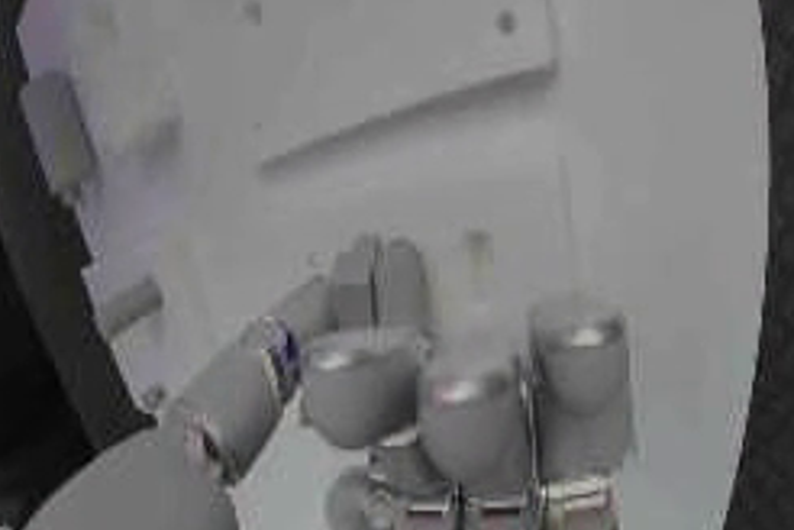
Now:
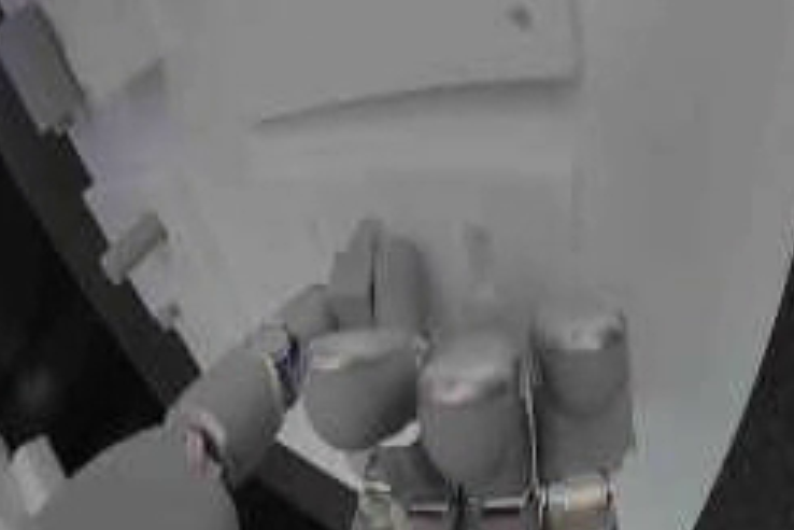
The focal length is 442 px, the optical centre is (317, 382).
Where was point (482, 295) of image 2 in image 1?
[481, 305]
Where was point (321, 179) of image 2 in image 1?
[322, 210]
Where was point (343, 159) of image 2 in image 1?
[344, 187]
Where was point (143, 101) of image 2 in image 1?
[154, 162]
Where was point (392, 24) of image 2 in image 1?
[394, 45]
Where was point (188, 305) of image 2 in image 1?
[174, 385]
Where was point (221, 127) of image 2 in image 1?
[227, 179]
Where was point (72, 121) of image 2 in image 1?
[82, 189]
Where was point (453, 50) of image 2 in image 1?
[447, 58]
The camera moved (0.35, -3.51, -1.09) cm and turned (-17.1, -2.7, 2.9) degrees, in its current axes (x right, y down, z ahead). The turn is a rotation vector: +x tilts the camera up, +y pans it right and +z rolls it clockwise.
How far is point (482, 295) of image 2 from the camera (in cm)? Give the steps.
In image 1: (481, 305)
Lens distortion: too large to triangulate
Depth by eye ≈ 12.1 cm
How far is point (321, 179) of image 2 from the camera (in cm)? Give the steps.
In image 1: (322, 210)
Lens distortion: too large to triangulate
Depth by eye ≈ 13.5 cm
